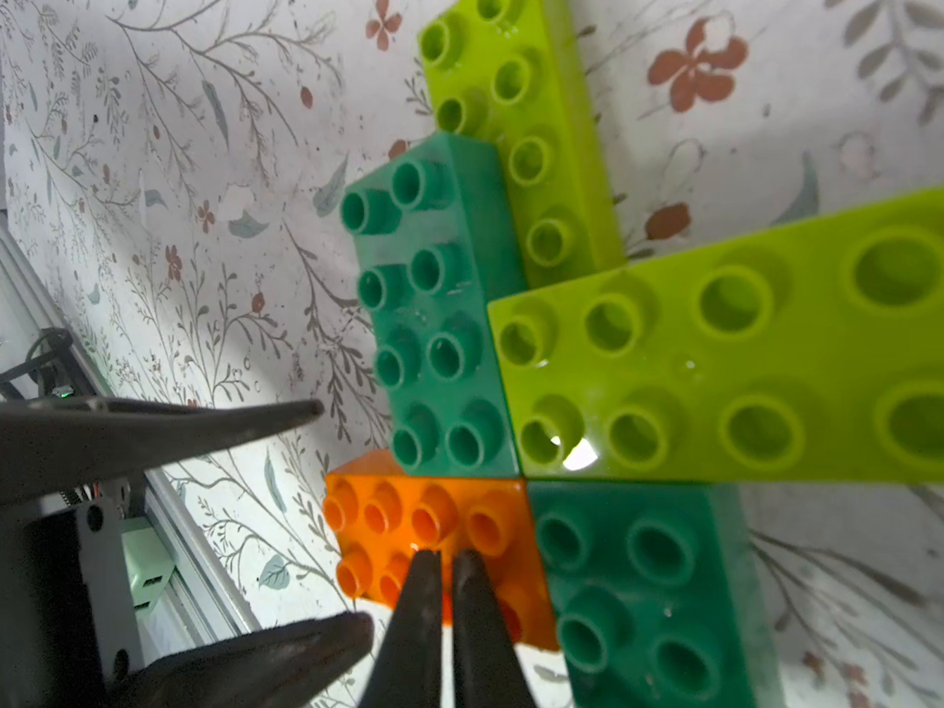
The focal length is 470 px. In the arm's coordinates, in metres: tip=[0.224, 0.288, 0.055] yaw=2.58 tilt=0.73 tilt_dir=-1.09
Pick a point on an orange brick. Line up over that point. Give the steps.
Orange brick: at (390, 511)
Going straight down, the gripper lands at: (550, 494)
Error right in the picture ≈ -0.020 m
Error up in the picture ≈ 0.005 m (measured in the arm's xy plane; from this camera angle, the point appears below the landing spot)
Picture right, in the arm's axes = (cos(yaw), sin(yaw)) = (cos(2.58), sin(2.58)) = (-0.846, 0.533)
Picture up, in the arm's axes = (-sin(yaw), cos(yaw)) = (-0.533, -0.846)
Move = error right · picture right + error up · picture up = -0.020 · (-0.846, 0.533) + 0.005 · (-0.533, -0.846) = (0.014, -0.015) m
Target = tip + move = (0.224, 0.288) + (0.014, -0.015) = (0.238, 0.273) m
Distance to move = √(0.014² + (-0.015)²) = 0.021 m
Already lined up (within 0.02 m)? 0.021 ≥ 0.02, so no
